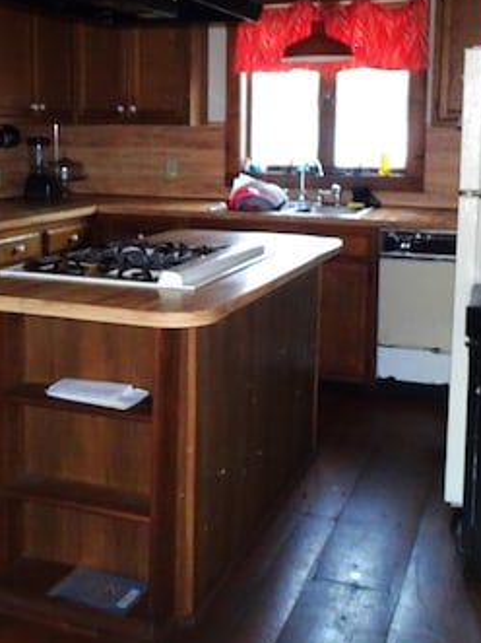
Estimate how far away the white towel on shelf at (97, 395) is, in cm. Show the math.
Opposite edges: (49, 385), (145, 400)
Actual size ≈ 26.3 cm
Size in the image = √((145 - 49)² + (400 - 385)²) = 97 px
Focal length ≈ 860 px
Depth = focal length × actual size / size in the image = 860 × 26.3 / 97 = 233.2 cm
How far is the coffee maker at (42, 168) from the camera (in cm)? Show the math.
Opposite edges: (43, 137), (42, 202)
Actual size ≈ 38.8 cm
Size in the image = √((43 - 42)² + (202 - 137)²) = 65 px
Depth = focal length × actual size / size in the image = 860 × 38.8 / 65 = 513.4 cm
